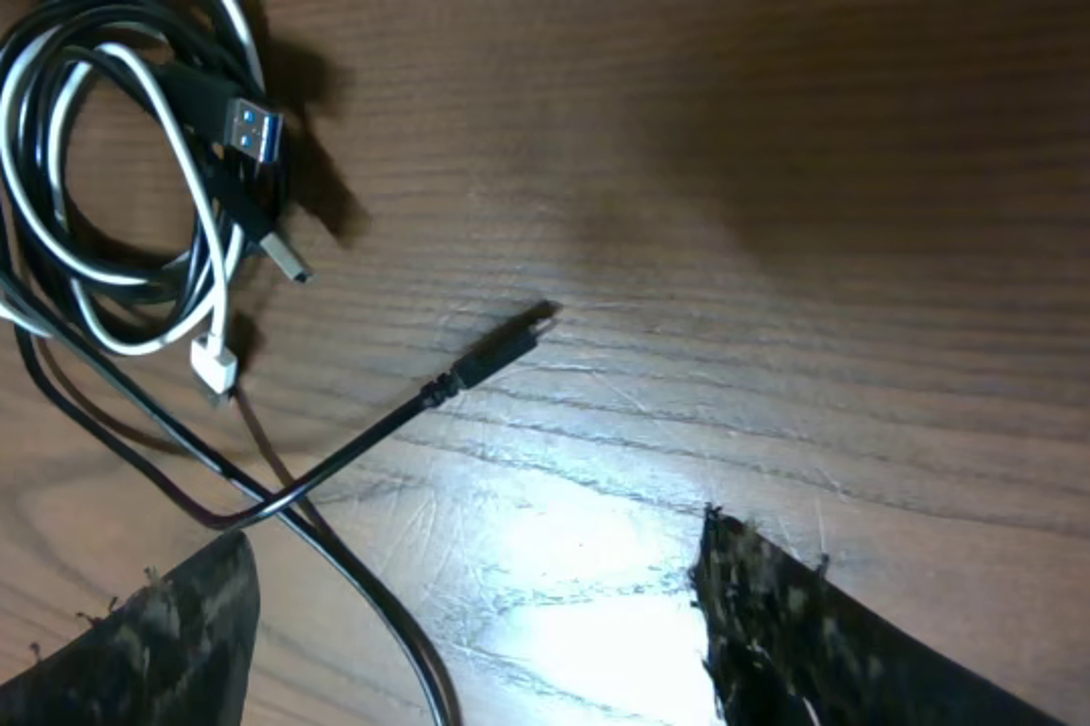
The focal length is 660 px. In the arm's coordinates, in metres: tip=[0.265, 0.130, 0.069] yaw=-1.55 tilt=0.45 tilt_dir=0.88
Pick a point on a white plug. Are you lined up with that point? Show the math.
White plug: at (212, 361)
Going straight down, the gripper lands at: (567, 456)
Offset right in the image: about -0.106 m
Offset up in the image: about 0.019 m
Image right, in the arm's axes = (cos(yaw), sin(yaw)) = (cos(-1.55), sin(-1.55)) = (0.021, -1.000)
Image up, in the arm's axes = (-sin(yaw), cos(yaw)) = (1.000, 0.021)
Move = offset right * image right + offset up * image up = -0.106 * (0.021, -1.000) + 0.019 * (1.000, 0.021) = (0.017, 0.106) m
Target = tip + move = (0.265, 0.130) + (0.017, 0.106) = (0.282, 0.236) m
Distance to move = sqrt(0.017^2 + 0.106^2) = 0.107 m
Lined up (within 0.02 m)? 0.107 >= 0.02, so no
